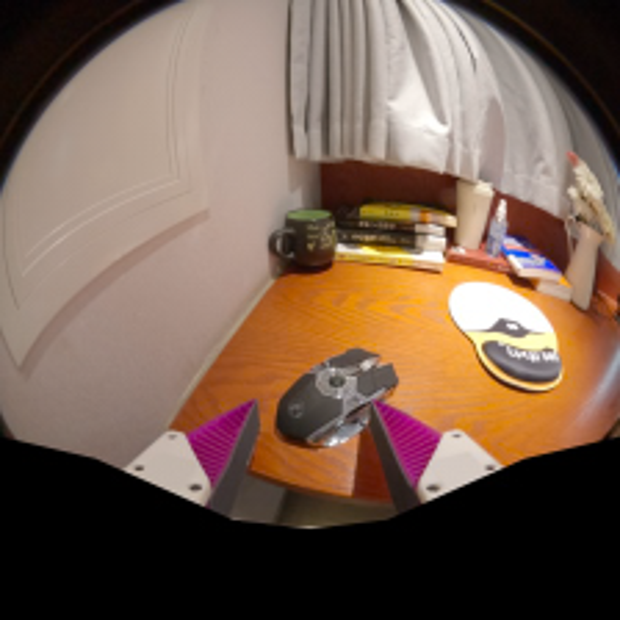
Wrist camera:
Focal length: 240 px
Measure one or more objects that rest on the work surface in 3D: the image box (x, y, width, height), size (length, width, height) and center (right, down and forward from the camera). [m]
black computer mouse: [277, 349, 122, 97]; [0.115, 0.062, 0.034]; [0.025, 0.080, 0.206] m

